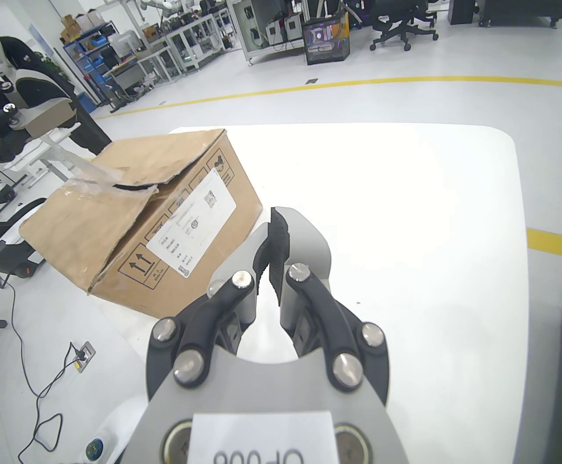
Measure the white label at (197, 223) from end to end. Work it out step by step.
Physical size ≈ 12.2 cm
Edges: (165, 262), (227, 189)
Apparent size = √((227 - 165)² + (262 - 189)²) = 96 px
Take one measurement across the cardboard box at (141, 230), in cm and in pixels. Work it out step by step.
Physical size ≈ 22.1 cm
Edges: (82, 288), (230, 143)
Apparent size = √((230 - 82)² + (288 - 143)²) = 207 px
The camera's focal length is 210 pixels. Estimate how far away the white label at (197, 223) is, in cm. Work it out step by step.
Depth = focal length × physical size / apparent size = 210 × 12.2 / 96 = 26.7 cm
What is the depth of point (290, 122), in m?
1.786
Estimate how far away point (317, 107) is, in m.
1.810
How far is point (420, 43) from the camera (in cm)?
205.7
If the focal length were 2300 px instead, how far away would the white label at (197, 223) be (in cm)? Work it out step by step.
Depth = focal length × physical size / apparent size = 2300 × 12.2 / 96 = 292.3 cm
